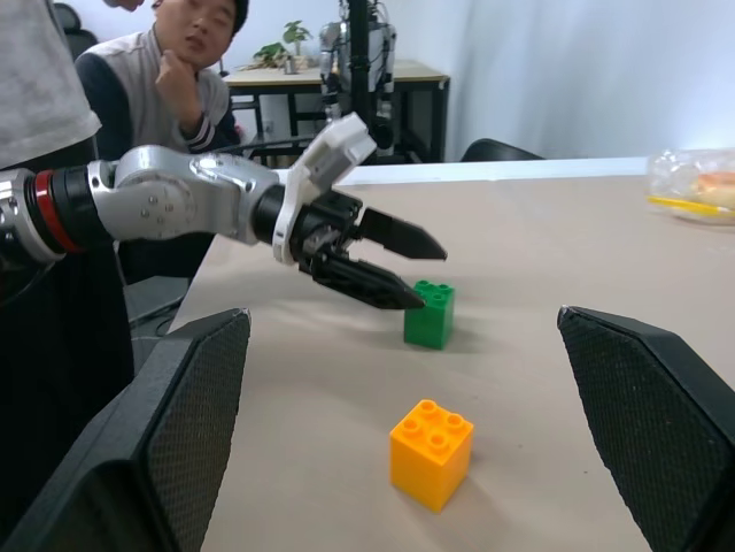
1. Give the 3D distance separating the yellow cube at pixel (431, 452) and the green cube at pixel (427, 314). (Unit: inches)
5.0
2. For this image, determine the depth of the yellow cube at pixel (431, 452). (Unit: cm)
21.1
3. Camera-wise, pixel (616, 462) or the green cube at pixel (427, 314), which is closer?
pixel (616, 462)
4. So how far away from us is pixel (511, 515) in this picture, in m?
0.218
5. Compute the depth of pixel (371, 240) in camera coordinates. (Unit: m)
0.379
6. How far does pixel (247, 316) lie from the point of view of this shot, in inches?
3.9
